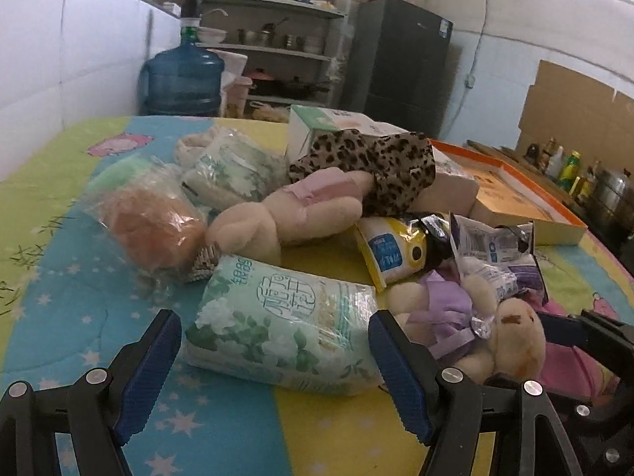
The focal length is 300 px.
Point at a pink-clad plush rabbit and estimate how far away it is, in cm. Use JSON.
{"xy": [293, 217], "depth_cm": 15.3}
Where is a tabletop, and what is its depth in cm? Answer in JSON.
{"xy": [38, 271], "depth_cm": 13.8}
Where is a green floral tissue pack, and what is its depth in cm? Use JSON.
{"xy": [283, 325], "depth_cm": 10.9}
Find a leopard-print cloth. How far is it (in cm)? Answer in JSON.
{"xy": [371, 168], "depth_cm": 18.7}
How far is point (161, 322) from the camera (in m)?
0.098
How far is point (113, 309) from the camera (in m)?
0.131
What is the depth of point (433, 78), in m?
1.741
